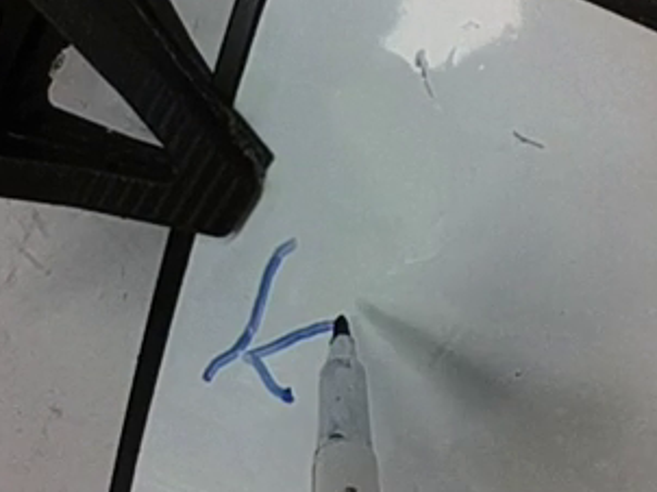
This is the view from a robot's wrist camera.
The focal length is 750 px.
The estimated distance from the white marker seen at (344,488) to point (214,310) is 6cm.
The estimated distance from point (412,192) to point (96,318) is 19cm.
The estimated distance from point (455,194) to point (540,456) is 6cm.
